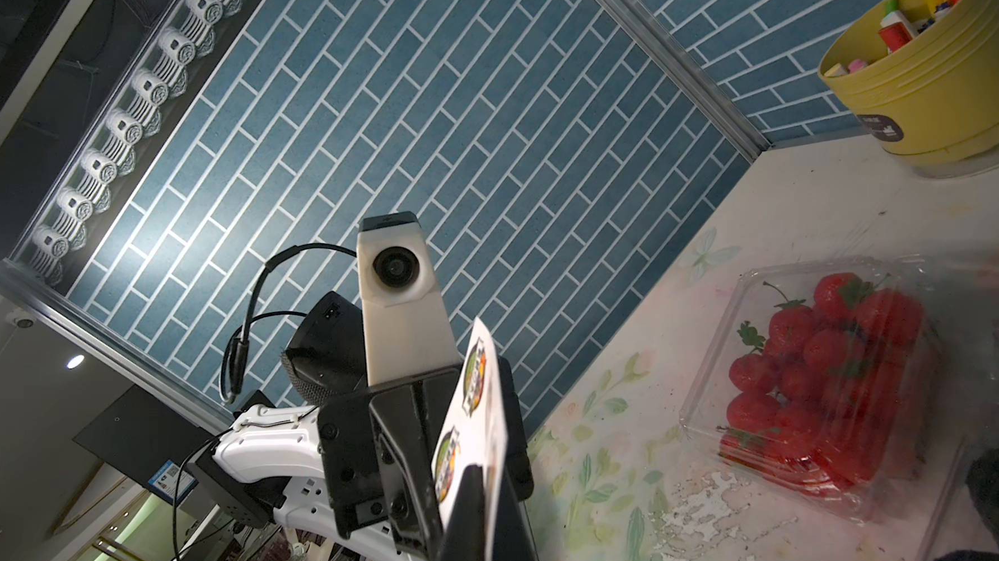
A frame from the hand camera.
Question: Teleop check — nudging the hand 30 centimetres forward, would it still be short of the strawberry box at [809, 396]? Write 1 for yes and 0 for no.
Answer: 0

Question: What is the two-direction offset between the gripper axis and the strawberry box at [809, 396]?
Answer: You'd move 28 centimetres to the right and 15 centimetres down.

